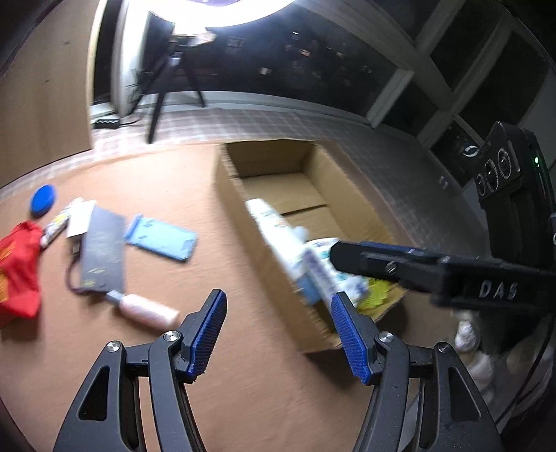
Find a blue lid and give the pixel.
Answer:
[43,200]

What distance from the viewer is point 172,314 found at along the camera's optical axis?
164 mm

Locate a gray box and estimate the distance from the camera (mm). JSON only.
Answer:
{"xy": [104, 254], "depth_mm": 169}

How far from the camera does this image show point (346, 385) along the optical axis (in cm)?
19.3

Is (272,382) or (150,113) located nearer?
(272,382)

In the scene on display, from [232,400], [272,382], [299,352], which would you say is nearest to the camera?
[232,400]

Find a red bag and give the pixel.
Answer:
(17,271)

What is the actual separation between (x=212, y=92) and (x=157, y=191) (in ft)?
1.11

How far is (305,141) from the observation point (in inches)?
12.18

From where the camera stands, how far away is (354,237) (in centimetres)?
30.4

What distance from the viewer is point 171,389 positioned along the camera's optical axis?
46 millimetres

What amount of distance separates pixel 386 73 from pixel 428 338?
0.87m

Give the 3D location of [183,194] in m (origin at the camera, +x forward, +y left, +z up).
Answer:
(0.258, 0.125, 0.055)

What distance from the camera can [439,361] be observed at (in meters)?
0.05

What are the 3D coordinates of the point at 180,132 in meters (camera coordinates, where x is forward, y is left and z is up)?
(0.331, 0.180, 0.191)

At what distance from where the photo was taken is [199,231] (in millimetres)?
238

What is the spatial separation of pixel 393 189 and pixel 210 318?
0.55 m

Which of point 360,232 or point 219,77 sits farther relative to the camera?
point 219,77

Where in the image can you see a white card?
[80,217]

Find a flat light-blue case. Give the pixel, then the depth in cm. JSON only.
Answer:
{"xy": [162, 238], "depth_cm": 21.1}

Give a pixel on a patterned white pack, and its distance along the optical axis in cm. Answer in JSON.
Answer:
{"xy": [323, 268], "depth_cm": 18.5}

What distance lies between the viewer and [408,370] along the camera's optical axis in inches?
2.06

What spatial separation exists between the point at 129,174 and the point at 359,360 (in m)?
0.33
